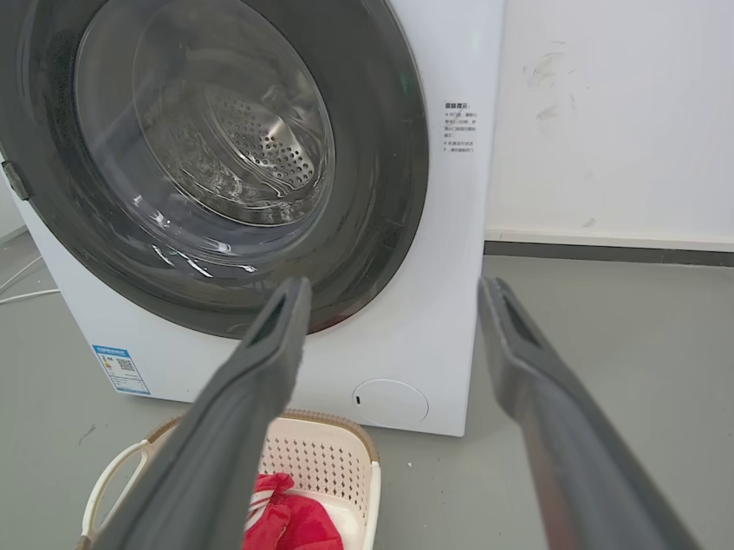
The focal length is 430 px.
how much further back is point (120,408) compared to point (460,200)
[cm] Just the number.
34.7
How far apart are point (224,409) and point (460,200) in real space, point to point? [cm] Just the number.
39.2
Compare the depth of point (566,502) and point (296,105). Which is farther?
point (296,105)
